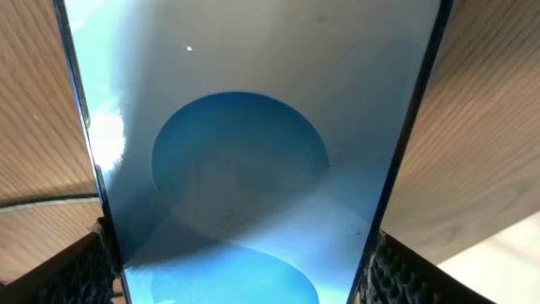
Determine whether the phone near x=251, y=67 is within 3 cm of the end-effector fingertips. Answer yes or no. No
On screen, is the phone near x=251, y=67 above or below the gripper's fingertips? Above
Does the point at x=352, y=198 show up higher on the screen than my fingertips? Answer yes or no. Yes
